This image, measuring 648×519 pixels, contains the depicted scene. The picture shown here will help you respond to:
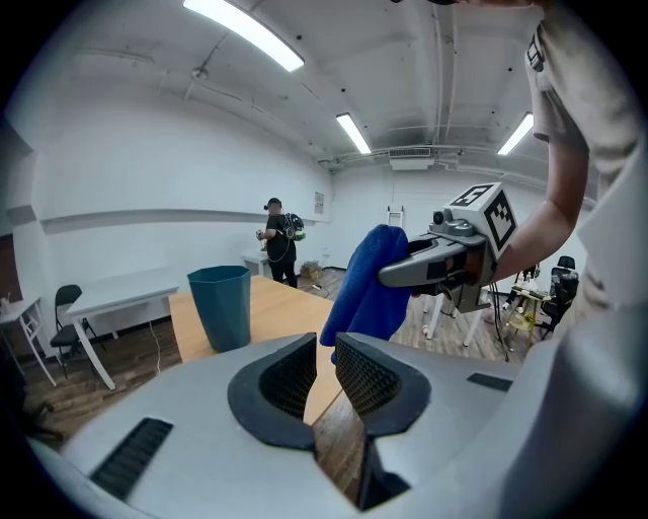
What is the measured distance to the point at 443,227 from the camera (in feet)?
0.620

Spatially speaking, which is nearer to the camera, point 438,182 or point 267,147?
point 267,147

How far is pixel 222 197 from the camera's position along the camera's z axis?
6.523 ft

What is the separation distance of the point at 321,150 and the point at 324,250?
281.0cm

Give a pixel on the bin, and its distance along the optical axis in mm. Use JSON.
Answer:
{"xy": [221, 303], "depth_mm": 426}

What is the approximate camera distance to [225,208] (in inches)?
81.39

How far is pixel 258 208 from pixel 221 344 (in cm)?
260.9

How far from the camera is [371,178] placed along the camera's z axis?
396.4cm

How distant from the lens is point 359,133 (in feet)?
6.961

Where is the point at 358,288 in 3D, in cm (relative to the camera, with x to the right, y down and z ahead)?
(3.9, 3.3, 17.4)

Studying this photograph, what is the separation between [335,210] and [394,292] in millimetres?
4754

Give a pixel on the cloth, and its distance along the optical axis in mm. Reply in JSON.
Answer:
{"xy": [366, 284], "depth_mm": 174}

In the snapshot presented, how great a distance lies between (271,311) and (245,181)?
241.7cm

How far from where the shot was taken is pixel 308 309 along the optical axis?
869mm

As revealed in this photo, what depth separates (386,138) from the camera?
294.4 centimetres

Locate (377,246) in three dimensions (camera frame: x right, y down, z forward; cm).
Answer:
(6.1, -1.5, 17.5)

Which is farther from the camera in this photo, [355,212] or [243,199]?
[355,212]

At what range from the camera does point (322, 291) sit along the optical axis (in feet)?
10.346
